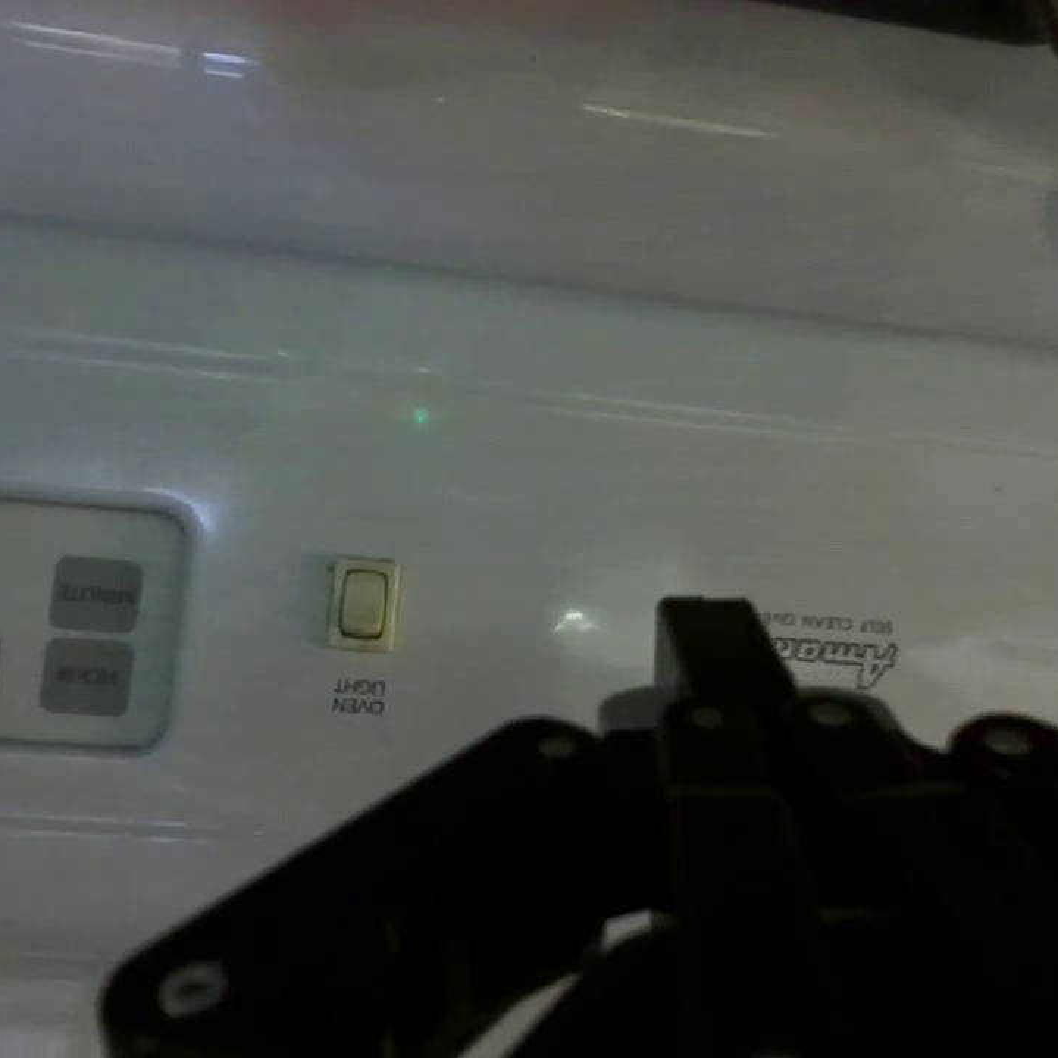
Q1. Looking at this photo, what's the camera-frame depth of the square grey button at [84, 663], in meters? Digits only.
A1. 0.239

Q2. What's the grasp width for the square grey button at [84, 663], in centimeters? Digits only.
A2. 1.9

